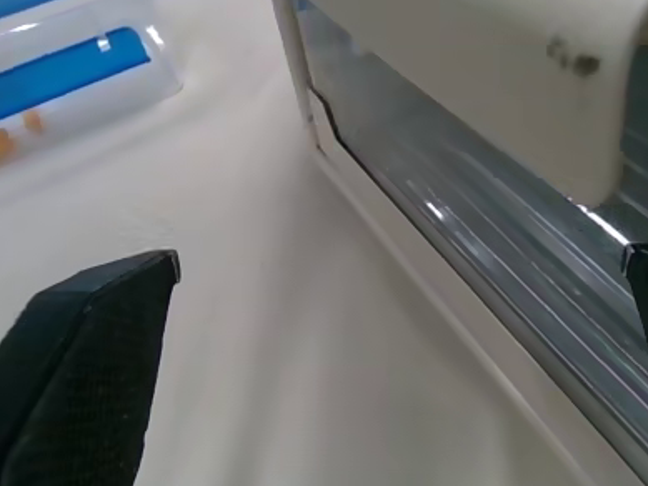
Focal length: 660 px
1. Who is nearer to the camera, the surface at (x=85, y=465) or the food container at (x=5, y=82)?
surface at (x=85, y=465)
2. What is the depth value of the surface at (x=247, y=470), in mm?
203
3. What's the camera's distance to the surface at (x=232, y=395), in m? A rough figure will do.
0.22
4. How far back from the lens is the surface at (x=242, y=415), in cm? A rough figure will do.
22
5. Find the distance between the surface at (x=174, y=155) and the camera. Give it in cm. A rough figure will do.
34
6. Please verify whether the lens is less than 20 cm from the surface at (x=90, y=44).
no
